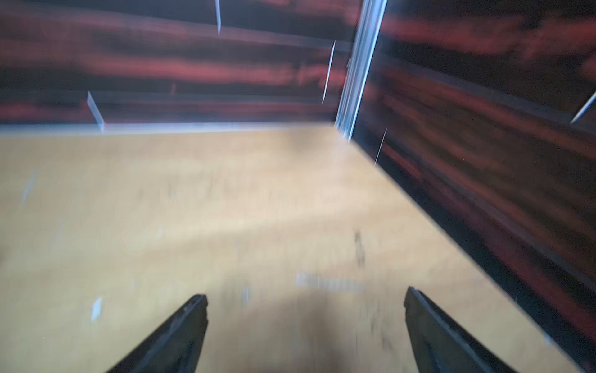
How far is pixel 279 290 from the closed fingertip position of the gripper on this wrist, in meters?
0.101

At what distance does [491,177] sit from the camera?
26.1 cm

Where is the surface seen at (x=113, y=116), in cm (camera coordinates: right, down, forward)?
(-33.6, -11.7, 38.0)

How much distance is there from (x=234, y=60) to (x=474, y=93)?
38.3cm

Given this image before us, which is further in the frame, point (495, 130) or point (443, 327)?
point (495, 130)

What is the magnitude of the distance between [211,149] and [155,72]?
6.27 inches

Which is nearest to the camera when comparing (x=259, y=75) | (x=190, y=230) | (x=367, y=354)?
(x=367, y=354)

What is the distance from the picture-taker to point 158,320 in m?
0.159

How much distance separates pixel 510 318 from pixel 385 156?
287 mm

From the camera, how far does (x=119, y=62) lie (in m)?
0.342

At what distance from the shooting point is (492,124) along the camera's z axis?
25.6 centimetres

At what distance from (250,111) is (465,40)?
1.215ft

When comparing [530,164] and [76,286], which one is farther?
[530,164]

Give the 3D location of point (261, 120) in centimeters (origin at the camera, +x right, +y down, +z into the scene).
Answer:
(-8.1, -13.8, 47.1)

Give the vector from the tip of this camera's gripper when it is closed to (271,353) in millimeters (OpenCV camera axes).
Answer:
(-20, 63, 57)

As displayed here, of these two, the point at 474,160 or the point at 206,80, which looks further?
the point at 206,80

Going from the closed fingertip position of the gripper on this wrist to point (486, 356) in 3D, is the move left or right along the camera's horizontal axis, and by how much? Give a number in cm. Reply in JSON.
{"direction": "right", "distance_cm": 5.4}

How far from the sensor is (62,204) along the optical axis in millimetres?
232

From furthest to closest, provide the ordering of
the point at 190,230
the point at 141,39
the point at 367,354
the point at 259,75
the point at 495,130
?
the point at 259,75 > the point at 141,39 > the point at 495,130 > the point at 190,230 > the point at 367,354

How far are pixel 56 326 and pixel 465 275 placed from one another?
1.193ft

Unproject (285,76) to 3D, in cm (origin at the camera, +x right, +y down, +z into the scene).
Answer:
(-2.5, -21.1, 43.5)

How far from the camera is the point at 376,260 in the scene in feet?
0.742

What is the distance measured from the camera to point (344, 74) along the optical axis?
472 mm

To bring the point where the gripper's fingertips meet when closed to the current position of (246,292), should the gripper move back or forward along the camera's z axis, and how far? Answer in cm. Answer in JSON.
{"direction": "forward", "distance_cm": 8.8}

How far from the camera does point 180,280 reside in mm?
184

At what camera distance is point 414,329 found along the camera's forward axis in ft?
0.295

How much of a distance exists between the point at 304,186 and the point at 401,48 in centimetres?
29.3
